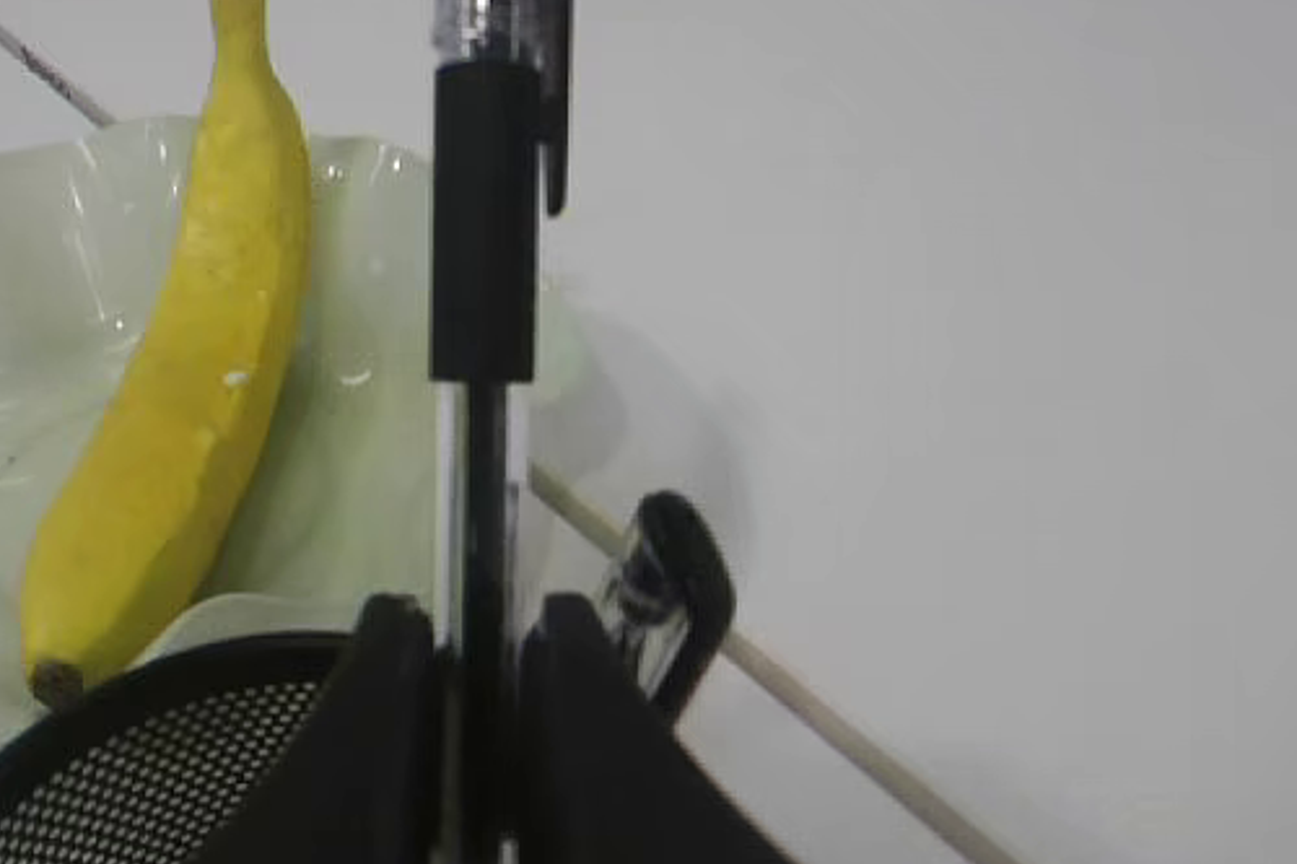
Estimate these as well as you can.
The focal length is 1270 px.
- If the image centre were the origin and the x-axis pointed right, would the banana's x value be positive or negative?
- negative
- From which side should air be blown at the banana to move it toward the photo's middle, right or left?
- left
